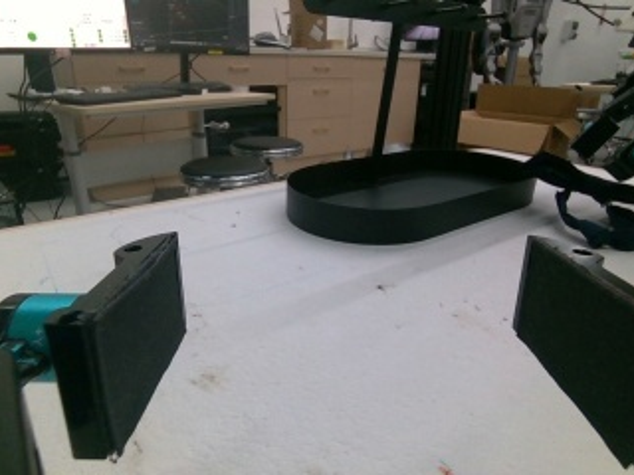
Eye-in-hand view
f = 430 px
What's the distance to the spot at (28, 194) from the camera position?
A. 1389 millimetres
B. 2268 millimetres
B
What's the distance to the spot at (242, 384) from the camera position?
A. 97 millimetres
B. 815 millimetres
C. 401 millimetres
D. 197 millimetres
D
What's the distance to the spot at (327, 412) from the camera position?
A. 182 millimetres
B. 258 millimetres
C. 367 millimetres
A
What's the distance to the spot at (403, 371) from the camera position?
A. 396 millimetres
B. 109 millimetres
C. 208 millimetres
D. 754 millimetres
C
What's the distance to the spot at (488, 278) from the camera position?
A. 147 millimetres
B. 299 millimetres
B
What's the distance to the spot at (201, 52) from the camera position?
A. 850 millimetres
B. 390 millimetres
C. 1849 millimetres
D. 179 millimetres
C
